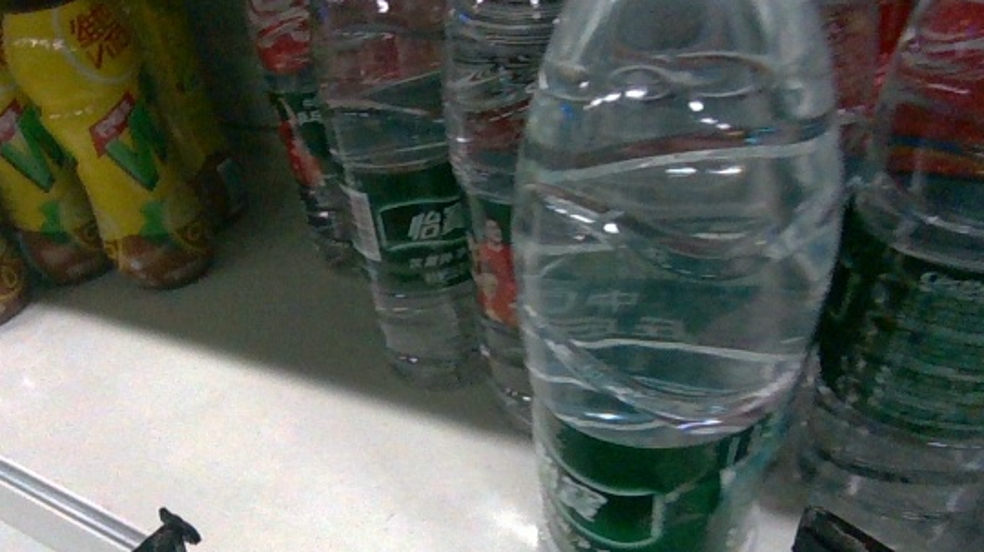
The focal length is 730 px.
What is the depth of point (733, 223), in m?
0.122
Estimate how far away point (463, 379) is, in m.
0.346
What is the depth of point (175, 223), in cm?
44.1
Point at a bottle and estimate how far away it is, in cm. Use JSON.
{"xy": [678, 201], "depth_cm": 12.3}
